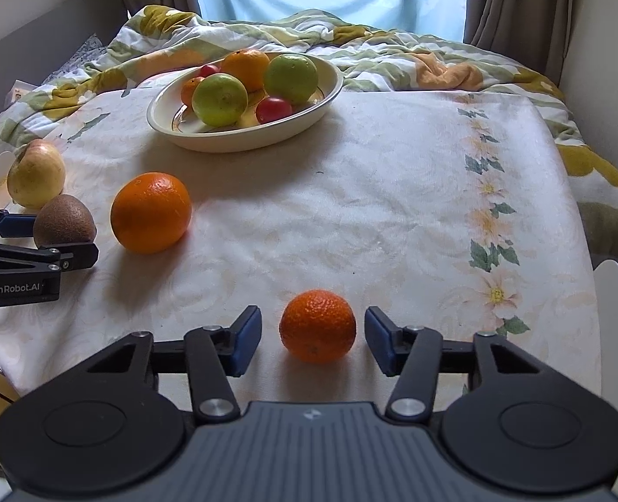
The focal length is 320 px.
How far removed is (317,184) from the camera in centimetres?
23.3

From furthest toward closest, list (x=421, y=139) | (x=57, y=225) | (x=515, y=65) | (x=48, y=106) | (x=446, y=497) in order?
(x=515, y=65) → (x=48, y=106) → (x=421, y=139) → (x=57, y=225) → (x=446, y=497)

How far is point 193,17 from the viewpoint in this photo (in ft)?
2.78

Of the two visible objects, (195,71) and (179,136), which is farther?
(195,71)

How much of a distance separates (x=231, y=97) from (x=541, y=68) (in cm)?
134.8

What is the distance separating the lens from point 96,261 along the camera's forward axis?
20.2cm

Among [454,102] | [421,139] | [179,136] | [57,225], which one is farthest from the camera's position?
[454,102]

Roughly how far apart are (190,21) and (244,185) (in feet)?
3.29

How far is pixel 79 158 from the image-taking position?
291 mm

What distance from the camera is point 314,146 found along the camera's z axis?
10.34 inches

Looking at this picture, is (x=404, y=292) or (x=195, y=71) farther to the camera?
(x=195, y=71)

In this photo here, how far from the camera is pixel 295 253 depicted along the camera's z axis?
0.20 meters

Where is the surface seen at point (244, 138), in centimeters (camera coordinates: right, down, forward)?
(-4.9, -8.5, 23.4)

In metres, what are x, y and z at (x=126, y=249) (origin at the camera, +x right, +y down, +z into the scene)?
(-0.130, 0.000, 0.207)

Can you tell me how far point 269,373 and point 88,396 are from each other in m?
0.11

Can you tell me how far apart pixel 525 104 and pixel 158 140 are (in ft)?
1.33

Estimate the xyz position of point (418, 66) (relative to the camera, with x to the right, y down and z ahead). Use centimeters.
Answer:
(26.9, -45.2, 67.6)

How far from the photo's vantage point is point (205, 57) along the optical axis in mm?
815

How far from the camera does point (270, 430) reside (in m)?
0.05

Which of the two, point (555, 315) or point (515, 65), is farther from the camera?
point (515, 65)

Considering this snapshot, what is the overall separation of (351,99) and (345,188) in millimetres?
140

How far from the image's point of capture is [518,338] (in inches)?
5.82
